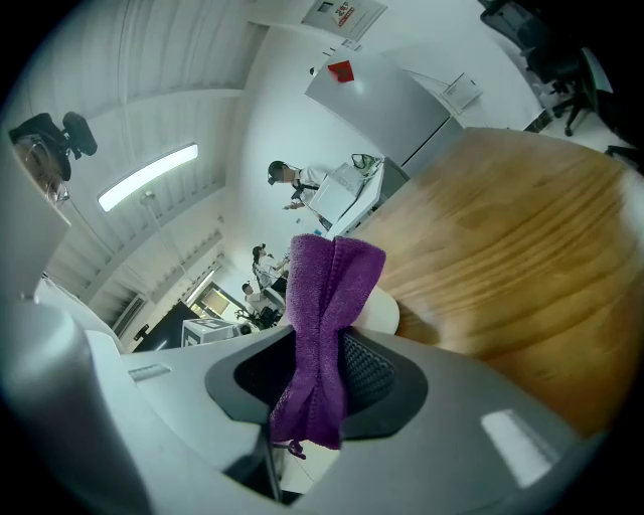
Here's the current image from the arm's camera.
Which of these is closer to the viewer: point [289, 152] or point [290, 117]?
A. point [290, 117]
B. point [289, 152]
A. point [290, 117]
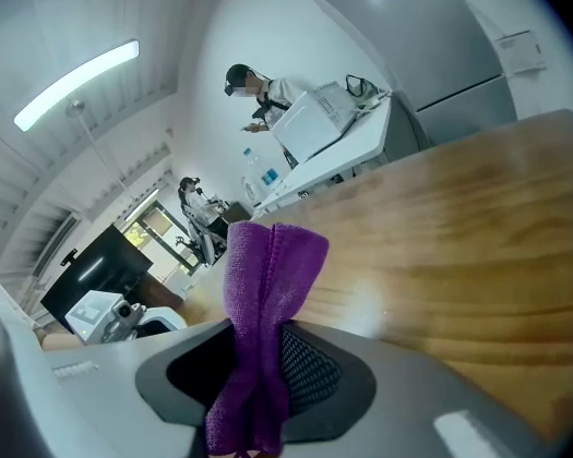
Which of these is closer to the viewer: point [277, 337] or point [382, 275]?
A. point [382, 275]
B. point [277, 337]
B. point [277, 337]
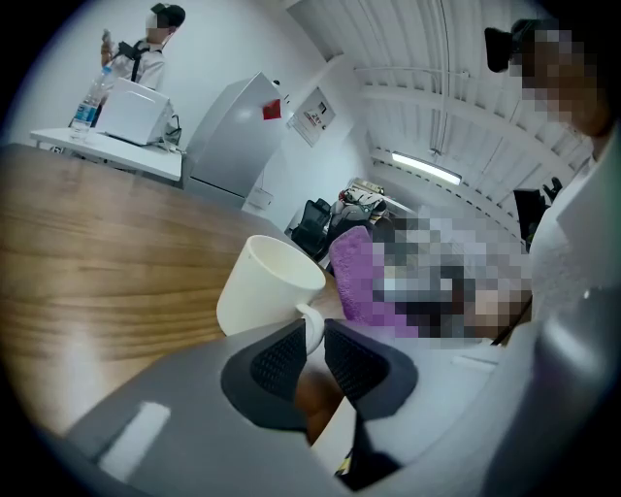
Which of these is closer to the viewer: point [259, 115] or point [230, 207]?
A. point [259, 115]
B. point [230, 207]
B. point [230, 207]
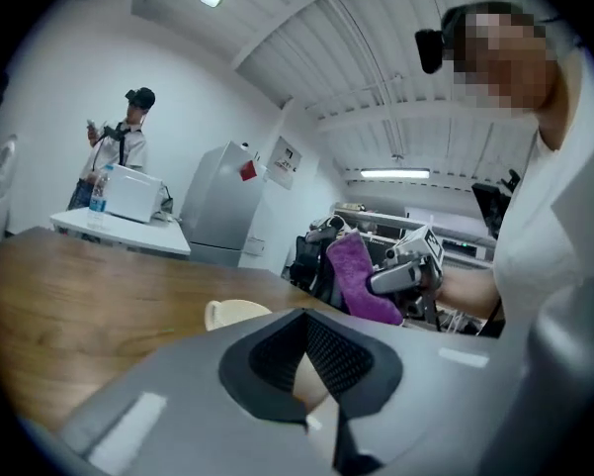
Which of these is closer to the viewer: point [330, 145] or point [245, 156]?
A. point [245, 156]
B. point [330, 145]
A. point [245, 156]
